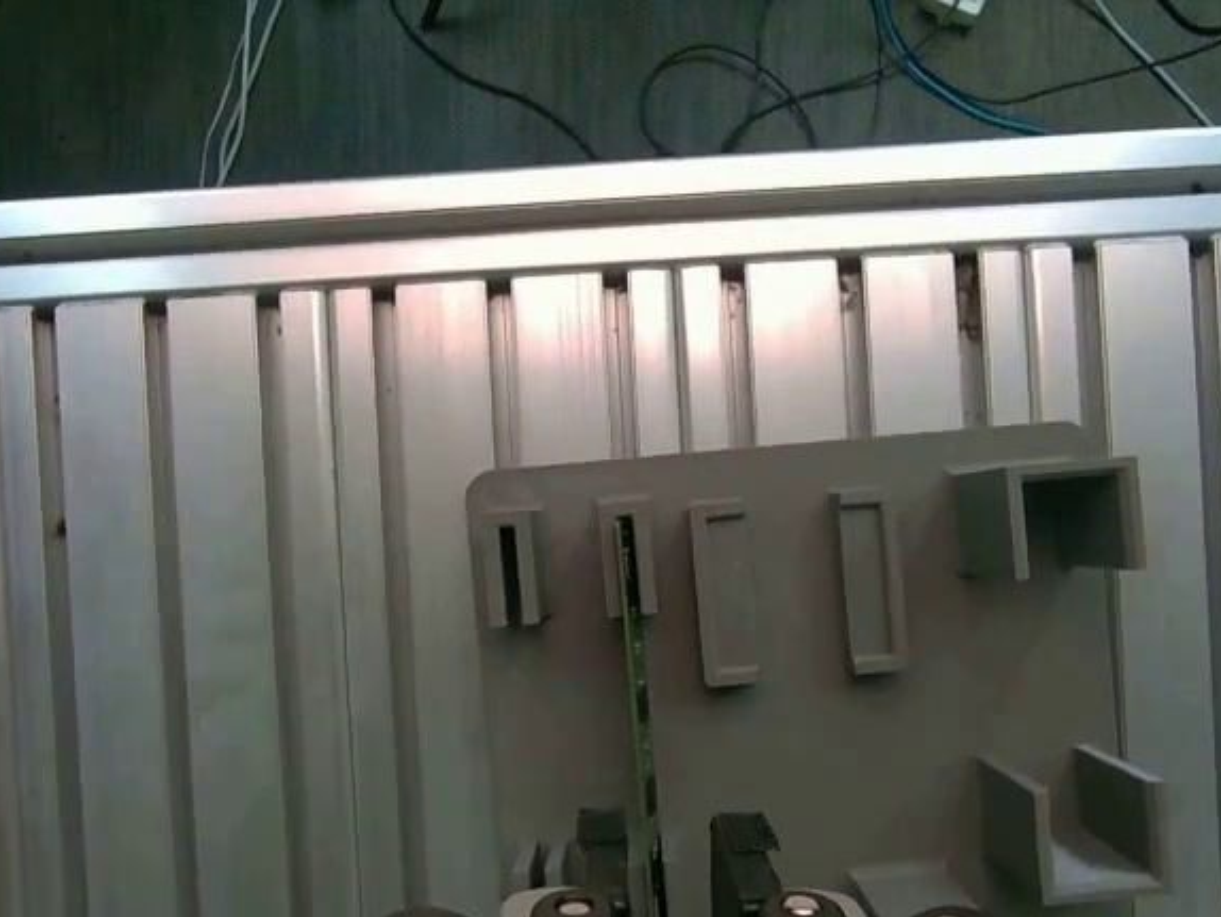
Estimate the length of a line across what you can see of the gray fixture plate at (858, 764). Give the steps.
Actual span ≈ 20.6 cm
Edge pixels: (493, 753), (1116, 699)
Apparent span = √((1116 - 493)² + (753 - 699)²) = 625 px
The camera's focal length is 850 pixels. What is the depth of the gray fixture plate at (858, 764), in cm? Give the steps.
Depth = focal length × actual span / apparent span = 850 × 20.6 / 625 = 28.0 cm
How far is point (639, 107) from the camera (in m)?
1.122
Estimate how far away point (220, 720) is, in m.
0.286
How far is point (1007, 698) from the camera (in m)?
0.275
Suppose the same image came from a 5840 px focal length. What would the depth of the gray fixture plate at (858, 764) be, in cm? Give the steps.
Depth = focal length × actual span / apparent span = 5840 × 20.6 / 625 = 192.5 cm
